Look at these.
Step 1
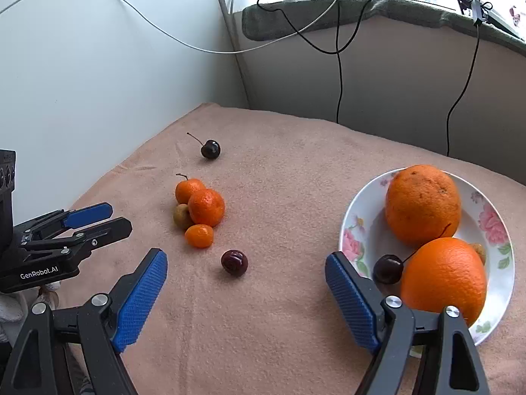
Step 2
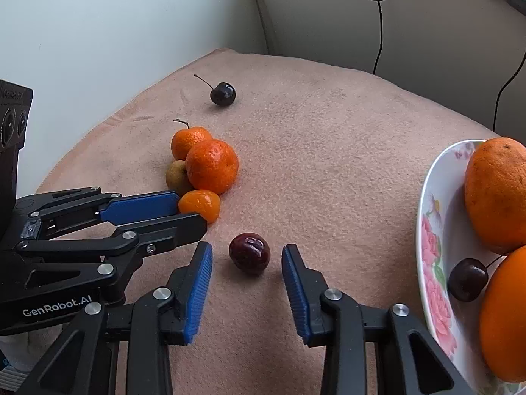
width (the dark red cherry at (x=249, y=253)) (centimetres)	2.4
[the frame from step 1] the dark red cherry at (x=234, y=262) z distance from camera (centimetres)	19.0
